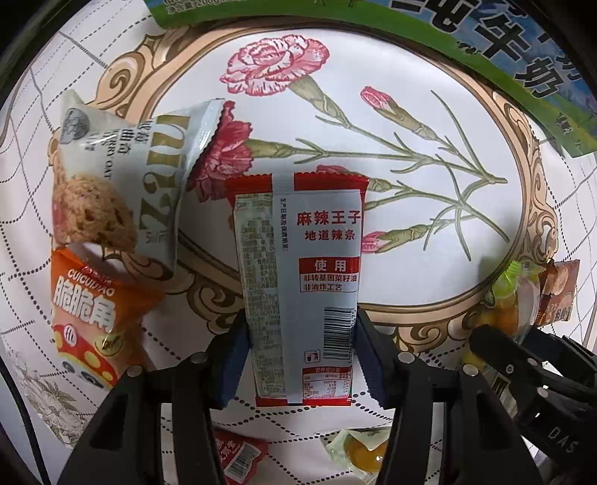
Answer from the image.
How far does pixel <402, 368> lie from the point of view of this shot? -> Around 67 millimeters
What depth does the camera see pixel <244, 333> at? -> Around 97 millimeters
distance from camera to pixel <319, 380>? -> Around 109 millimeters
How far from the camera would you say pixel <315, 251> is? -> Around 91 millimeters
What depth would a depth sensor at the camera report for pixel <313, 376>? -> Around 109 millimeters
